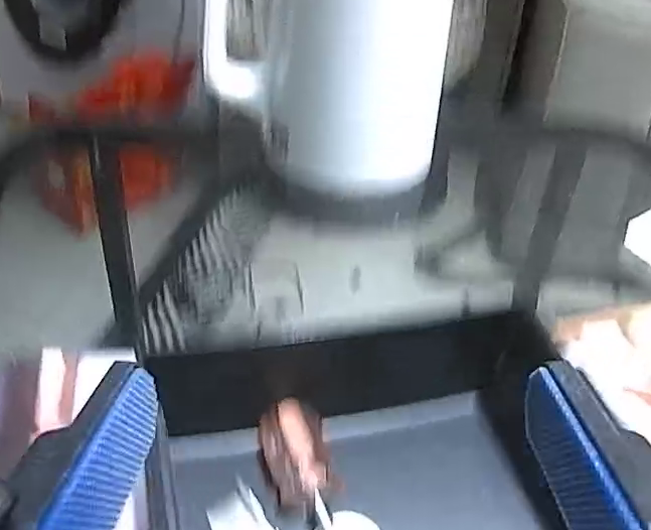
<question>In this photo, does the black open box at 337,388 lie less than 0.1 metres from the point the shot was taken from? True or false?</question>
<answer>False.</answer>
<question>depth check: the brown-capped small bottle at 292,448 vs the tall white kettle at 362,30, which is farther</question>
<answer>The farther one is the tall white kettle.</answer>
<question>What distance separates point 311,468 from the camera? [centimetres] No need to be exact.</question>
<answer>Around 25 centimetres.</answer>
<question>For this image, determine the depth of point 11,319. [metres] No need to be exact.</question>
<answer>Close to 0.35 metres.</answer>
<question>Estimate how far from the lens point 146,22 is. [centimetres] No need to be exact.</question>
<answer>The depth is 120 centimetres.</answer>
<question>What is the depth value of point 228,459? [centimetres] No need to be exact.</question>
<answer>I'd say 27 centimetres.</answer>
